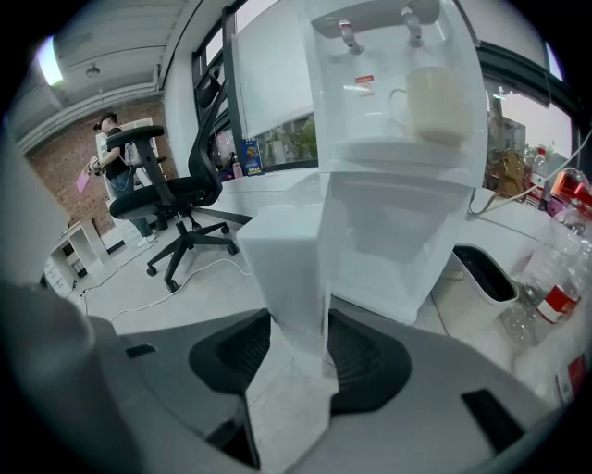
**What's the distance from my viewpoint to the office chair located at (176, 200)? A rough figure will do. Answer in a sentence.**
In camera coordinates, the office chair located at (176, 200) has a depth of 488 mm.

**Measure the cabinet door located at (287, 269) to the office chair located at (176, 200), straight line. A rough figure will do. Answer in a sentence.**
In the real scene, the cabinet door located at (287, 269) and the office chair located at (176, 200) are separated by 706 mm, point to point.

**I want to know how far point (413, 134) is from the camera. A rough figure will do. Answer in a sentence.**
The camera is separated from point (413, 134) by 129 mm.

